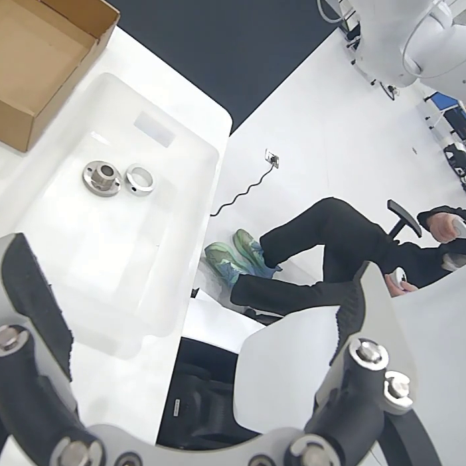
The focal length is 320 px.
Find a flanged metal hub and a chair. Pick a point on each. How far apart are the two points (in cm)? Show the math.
Flanged metal hub: at (101, 178), depth ≈ 43.3 cm
Chair: at (405, 218), depth ≈ 140.6 cm
Offset in the image plane ≈ 108.3 cm
Depth offset = 140.6 − 43.3 = 97.3 cm
Total distance = √(offset in the image plane² + depth offset²) = √(108.3² + 97.3²) = 145.6 cm
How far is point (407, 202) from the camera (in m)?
3.493
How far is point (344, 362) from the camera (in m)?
0.082
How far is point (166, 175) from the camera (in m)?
0.525
